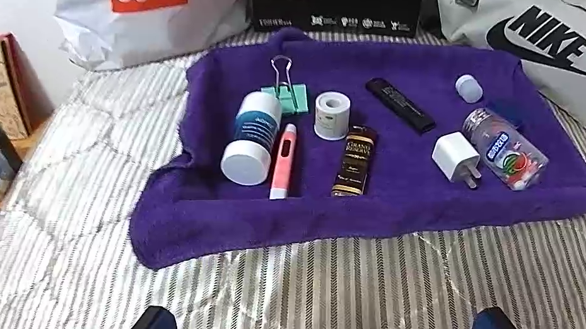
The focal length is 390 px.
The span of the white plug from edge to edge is 3.2 cm.
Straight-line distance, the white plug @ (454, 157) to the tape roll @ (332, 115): 10.3 cm.
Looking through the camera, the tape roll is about 30.9 cm away.
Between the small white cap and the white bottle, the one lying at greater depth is the small white cap.
